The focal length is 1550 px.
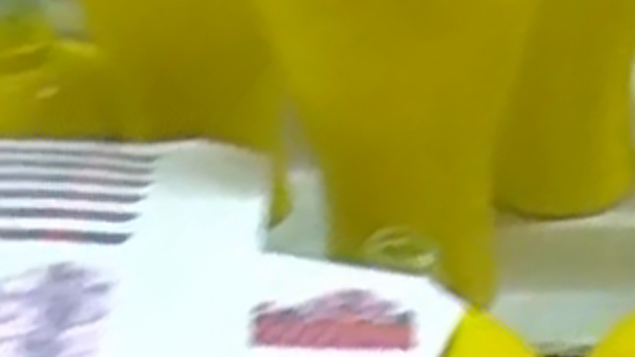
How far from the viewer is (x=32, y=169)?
55.3 centimetres

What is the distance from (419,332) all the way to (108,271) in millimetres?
98

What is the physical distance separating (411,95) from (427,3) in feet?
0.13

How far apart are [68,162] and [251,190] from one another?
0.238 feet

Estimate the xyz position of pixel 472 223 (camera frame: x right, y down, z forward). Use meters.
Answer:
(0.060, 0.018, 0.605)

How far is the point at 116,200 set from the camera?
1.712 ft

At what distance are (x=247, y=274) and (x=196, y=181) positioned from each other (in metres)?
0.07

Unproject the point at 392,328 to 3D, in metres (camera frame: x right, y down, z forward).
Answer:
(0.021, 0.042, 0.440)

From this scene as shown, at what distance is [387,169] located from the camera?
0.58 meters

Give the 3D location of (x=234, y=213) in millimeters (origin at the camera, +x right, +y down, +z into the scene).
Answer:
(-26, 11, 506)

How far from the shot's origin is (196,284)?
0.46 meters

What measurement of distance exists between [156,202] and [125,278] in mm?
55

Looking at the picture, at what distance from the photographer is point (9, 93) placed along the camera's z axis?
0.74 meters

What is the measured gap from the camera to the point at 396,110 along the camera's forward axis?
0.56 meters

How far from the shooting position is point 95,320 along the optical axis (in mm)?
448

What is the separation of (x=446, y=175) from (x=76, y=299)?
0.17 m

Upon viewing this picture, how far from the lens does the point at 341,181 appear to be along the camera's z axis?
1.943 feet

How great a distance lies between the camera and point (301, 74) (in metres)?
0.57
